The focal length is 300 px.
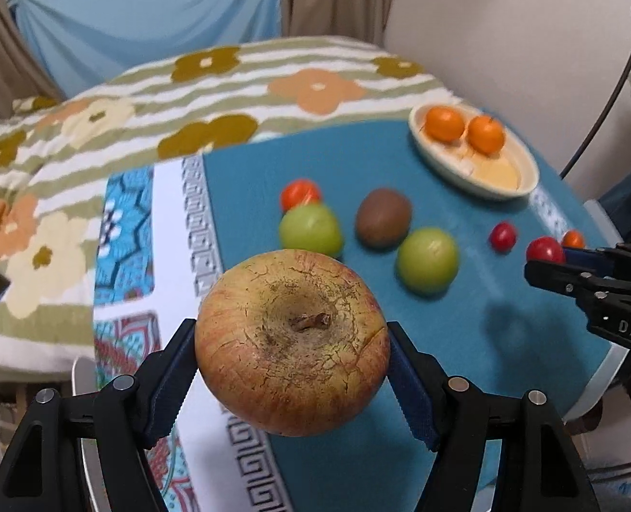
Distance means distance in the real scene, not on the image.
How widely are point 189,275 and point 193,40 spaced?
1.432 metres

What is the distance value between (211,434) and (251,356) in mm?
145

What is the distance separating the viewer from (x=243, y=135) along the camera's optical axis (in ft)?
2.077

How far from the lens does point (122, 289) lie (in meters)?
0.222

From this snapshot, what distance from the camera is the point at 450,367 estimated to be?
21.0 centimetres

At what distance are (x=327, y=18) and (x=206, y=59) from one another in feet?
2.263

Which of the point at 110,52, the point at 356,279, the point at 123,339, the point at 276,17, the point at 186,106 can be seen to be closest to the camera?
the point at 356,279

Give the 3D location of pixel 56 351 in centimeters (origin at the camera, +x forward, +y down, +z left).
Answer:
(34.1, 17.3, 44.0)

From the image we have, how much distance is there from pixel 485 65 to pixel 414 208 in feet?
3.187

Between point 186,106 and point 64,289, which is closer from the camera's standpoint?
point 64,289

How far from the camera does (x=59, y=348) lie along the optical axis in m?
0.344

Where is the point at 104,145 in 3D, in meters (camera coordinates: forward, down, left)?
(0.617, -0.303, 0.573)

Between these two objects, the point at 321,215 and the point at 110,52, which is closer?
the point at 321,215

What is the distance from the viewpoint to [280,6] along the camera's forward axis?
1059mm

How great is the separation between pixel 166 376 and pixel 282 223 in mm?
167

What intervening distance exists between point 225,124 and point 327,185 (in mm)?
484

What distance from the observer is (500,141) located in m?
0.332

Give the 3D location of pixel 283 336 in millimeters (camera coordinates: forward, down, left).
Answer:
(84, 24, 9)

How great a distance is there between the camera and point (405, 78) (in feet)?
2.780

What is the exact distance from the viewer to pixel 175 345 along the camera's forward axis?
8.6 cm

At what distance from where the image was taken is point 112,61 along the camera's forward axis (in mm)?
934

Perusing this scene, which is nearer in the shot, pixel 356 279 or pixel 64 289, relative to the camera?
pixel 356 279

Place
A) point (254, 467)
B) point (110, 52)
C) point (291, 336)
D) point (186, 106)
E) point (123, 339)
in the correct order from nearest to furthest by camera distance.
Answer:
point (291, 336) < point (254, 467) < point (123, 339) < point (186, 106) < point (110, 52)
